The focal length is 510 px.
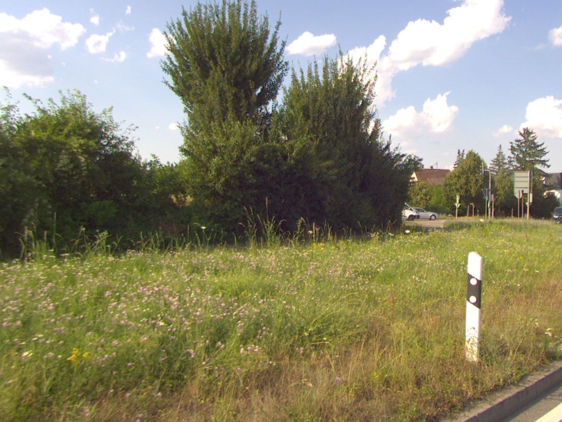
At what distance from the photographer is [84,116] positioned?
1480 centimetres

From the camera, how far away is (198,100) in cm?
1923

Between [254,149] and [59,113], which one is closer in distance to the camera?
[59,113]

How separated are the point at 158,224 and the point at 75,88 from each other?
4.24 meters

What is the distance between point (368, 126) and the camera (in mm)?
24785

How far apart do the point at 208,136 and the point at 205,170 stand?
4.86ft

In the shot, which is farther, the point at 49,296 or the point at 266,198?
the point at 266,198

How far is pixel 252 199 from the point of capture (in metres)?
17.0

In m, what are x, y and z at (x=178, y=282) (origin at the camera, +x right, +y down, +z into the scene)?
(-1.27, 0.87, 6.50)

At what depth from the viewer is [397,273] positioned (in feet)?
24.7

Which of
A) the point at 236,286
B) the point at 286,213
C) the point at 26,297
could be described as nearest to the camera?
the point at 26,297

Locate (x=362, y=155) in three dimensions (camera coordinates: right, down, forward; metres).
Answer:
(4.03, -2.65, 24.64)

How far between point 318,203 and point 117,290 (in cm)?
1451

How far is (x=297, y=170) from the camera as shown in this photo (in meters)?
17.7

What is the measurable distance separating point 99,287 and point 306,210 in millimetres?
14405

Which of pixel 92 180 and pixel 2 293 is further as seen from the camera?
pixel 92 180

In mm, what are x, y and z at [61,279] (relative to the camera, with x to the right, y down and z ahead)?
(-2341, 710, 5643)

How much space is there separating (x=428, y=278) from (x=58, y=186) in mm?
9802

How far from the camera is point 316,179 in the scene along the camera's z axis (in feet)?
61.7

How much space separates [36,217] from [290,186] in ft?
28.4

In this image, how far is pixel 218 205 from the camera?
16598mm

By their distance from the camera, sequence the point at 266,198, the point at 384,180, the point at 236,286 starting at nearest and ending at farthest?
the point at 236,286 < the point at 266,198 < the point at 384,180

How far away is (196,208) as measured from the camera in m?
16.4
